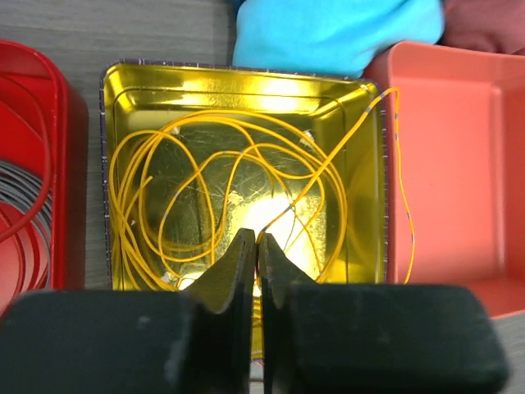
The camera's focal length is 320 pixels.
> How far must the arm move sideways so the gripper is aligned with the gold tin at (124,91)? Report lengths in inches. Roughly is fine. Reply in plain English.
To line the gripper up with the gold tin at (124,91), it needs to move 3 in to the left.
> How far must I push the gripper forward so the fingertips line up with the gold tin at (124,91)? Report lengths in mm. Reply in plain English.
Counting only the direction the gripper points, the gold tin at (124,91) is ahead of the jaw tips by 96 mm.
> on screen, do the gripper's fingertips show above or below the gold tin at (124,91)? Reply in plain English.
In the photo, the gripper's fingertips are below the gold tin at (124,91).
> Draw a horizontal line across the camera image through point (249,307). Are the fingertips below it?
No.
